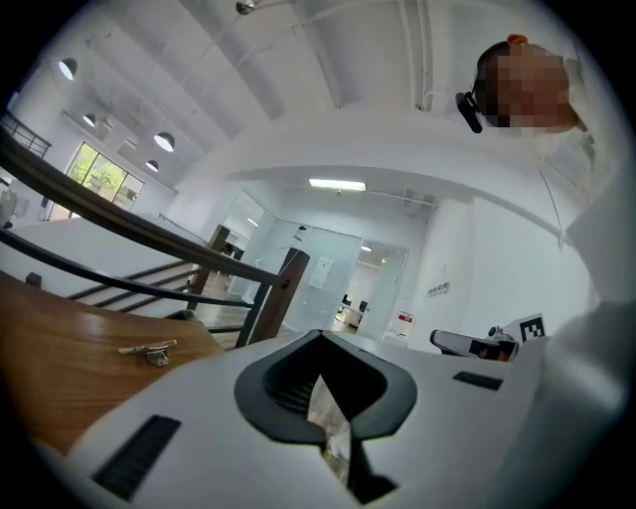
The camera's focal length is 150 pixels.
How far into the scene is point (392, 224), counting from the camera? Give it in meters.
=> 3.00 m
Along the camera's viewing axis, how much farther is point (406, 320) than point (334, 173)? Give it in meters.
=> 0.27 m
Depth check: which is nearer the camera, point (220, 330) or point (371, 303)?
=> Point (220, 330)
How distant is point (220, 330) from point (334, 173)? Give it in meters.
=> 1.66 m
